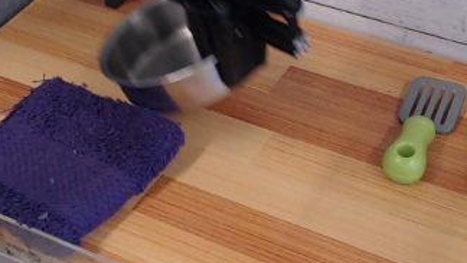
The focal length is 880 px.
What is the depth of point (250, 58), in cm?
47.7
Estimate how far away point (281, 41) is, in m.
0.434
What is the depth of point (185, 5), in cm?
45.4
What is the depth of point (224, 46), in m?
0.455
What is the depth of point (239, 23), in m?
0.439
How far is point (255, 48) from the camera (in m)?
0.476
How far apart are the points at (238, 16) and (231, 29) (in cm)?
0.7
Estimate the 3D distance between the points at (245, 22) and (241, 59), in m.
0.023
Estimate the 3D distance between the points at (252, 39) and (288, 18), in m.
0.038
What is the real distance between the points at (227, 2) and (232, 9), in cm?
1.2
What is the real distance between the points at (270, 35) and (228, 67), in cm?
4.0
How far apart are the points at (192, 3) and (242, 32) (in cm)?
3.1
